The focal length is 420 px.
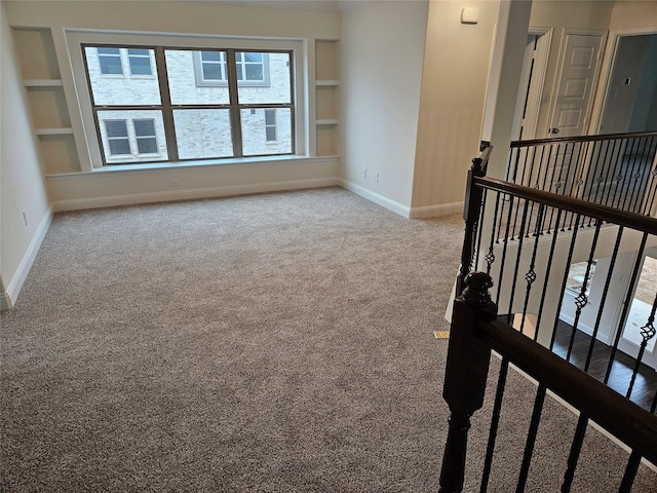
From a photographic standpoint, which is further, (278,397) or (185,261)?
(185,261)

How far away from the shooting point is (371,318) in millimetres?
2781

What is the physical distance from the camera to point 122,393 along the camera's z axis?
2107 millimetres

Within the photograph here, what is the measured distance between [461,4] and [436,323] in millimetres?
3315

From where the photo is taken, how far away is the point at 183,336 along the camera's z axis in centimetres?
260

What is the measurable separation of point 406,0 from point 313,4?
1.41m

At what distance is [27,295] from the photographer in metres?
3.08

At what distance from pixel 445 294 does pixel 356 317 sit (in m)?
0.75

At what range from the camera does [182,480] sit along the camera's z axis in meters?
1.65

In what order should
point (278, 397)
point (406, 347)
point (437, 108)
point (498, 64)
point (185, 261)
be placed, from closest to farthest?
point (278, 397) → point (406, 347) → point (498, 64) → point (185, 261) → point (437, 108)

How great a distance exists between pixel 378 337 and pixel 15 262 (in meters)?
2.80

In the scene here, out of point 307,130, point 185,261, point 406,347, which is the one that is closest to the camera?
point 406,347

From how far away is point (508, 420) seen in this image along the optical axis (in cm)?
196

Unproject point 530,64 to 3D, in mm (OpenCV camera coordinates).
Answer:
(2351, -2124, 4895)

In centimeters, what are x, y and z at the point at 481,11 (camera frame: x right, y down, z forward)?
(158, -241, 432)

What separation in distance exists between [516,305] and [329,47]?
13.6 ft

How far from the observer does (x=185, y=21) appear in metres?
4.87

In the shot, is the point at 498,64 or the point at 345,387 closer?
the point at 345,387

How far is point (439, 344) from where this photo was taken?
251cm

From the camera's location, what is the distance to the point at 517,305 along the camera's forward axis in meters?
3.86

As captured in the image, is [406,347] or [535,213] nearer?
[406,347]

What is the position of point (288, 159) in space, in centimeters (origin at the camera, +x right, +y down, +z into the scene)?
(-56, -122, 592)

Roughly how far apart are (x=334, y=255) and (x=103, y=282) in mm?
1900
